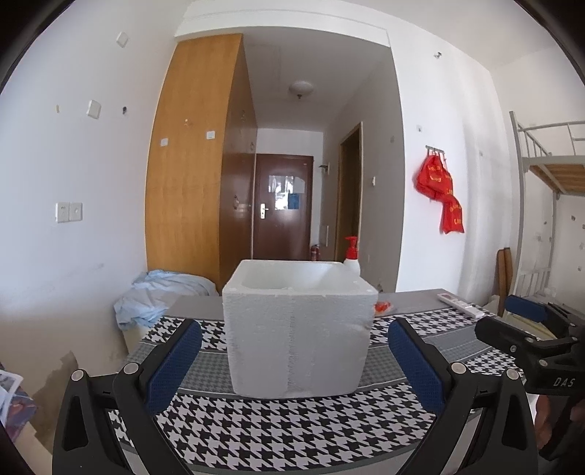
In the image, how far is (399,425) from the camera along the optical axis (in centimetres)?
20.1

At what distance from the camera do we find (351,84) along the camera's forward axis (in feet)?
6.526

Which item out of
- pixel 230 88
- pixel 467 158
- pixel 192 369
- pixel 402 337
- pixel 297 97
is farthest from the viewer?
pixel 297 97

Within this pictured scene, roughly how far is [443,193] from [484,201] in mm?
717

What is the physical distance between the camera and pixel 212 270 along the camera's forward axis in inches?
58.35

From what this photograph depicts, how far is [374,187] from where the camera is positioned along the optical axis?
1884 millimetres

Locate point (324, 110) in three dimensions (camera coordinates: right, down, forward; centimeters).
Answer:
(45.0, -211.3, 280.8)

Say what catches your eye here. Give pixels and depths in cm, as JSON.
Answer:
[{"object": "white foam box", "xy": [298, 329], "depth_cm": 24.2}, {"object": "houndstooth table mat", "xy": [293, 428], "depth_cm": 21.4}]

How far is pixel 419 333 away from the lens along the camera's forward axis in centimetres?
43.1

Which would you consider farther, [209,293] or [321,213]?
[321,213]

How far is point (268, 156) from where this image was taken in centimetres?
372.3

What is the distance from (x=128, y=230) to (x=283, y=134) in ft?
10.992

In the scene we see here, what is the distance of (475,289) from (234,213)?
243.5 cm

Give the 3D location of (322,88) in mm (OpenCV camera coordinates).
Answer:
(337, -1996, 2150)

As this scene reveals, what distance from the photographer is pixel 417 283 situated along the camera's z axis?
153.8cm

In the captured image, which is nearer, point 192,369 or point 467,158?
point 192,369

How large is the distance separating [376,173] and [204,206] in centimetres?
145.4

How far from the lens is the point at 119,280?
1.049 metres
